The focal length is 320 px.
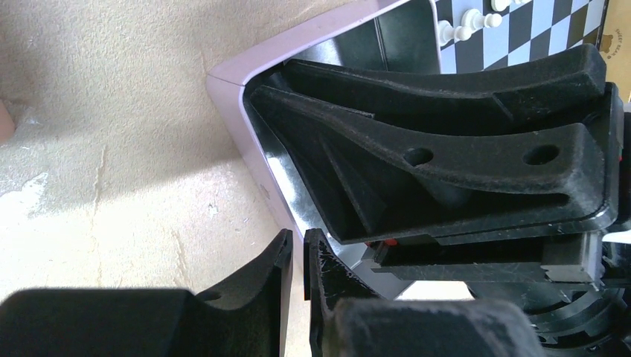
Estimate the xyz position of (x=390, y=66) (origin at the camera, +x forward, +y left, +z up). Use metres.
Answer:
(0.199, -0.044, 0.072)

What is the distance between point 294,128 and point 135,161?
85mm

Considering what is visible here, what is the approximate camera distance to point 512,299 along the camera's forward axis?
12.3 cm

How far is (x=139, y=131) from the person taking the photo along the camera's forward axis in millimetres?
154

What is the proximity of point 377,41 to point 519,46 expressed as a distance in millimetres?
155

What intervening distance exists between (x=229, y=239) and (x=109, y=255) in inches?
2.52

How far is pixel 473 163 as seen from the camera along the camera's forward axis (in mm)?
89

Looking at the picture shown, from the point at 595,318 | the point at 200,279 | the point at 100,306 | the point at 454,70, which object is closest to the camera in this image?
the point at 100,306

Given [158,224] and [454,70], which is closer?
[158,224]

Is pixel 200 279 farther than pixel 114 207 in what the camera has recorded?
Yes

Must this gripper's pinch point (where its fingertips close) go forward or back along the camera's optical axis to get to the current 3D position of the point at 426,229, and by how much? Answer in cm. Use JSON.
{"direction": "back", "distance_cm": 4.2}

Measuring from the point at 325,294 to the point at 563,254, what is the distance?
60 mm

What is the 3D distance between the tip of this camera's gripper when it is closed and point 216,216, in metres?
0.07

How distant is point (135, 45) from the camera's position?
0.14 metres

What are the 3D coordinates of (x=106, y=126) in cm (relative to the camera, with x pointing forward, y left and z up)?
(14.6, 9.9, 2.6)

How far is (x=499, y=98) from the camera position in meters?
0.11

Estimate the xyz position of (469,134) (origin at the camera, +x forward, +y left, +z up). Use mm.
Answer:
(124, -58, 18)

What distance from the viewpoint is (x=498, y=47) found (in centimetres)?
25.2

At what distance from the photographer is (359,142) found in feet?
0.37

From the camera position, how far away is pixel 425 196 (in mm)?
114

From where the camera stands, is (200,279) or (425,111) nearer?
(425,111)

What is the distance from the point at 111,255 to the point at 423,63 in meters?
0.20

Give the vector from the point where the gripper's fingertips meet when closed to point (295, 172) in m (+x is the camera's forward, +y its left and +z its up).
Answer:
(0.053, 0.008, 0.031)

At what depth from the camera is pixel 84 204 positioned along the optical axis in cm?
15.2

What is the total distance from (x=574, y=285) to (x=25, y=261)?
21.4 centimetres

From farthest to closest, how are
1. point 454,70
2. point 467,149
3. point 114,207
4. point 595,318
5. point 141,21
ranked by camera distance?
point 454,70, point 114,207, point 141,21, point 595,318, point 467,149

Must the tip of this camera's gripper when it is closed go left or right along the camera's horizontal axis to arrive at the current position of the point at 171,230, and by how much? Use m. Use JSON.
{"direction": "left", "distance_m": 0.076}
